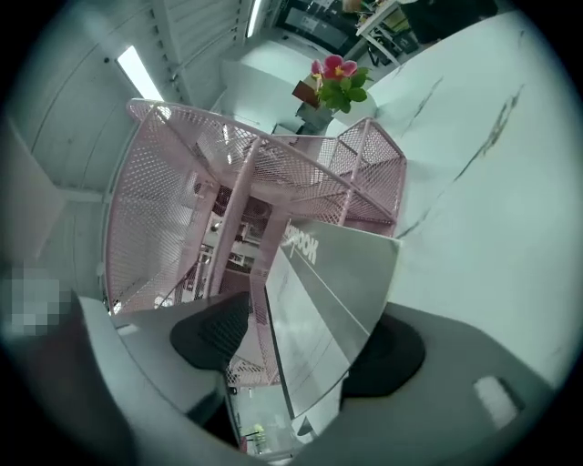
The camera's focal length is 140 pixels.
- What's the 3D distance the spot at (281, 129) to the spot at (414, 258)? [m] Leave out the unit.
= 4.36
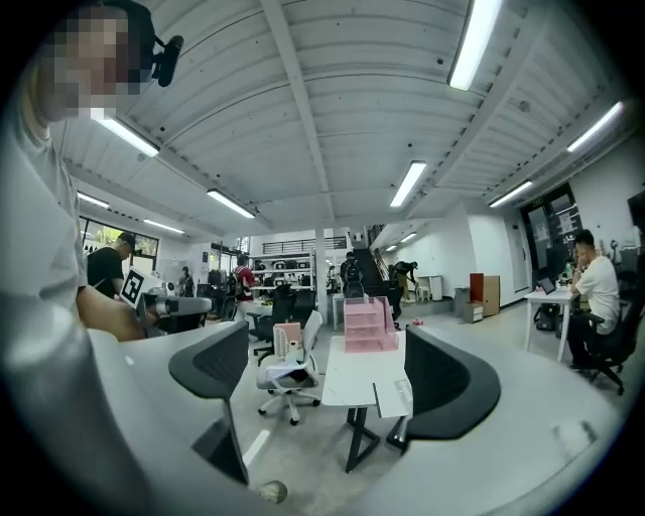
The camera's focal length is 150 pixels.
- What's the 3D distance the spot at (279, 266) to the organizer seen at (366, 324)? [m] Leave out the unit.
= 3.44
